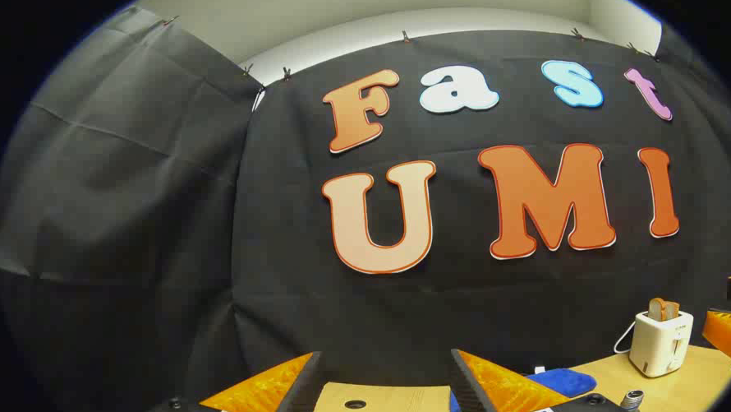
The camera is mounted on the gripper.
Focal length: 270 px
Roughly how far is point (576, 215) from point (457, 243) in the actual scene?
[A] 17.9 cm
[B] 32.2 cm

[B]

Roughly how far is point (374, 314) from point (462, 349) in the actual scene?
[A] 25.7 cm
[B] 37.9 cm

[A]

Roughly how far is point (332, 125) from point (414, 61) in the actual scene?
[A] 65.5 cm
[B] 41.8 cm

[B]

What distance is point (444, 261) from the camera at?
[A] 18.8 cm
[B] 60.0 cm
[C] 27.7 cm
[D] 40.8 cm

[B]

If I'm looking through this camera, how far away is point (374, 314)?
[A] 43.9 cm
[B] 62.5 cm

[B]

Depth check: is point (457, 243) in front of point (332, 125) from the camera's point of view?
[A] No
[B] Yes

[B]

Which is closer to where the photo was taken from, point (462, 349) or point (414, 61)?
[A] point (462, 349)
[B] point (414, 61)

[A]

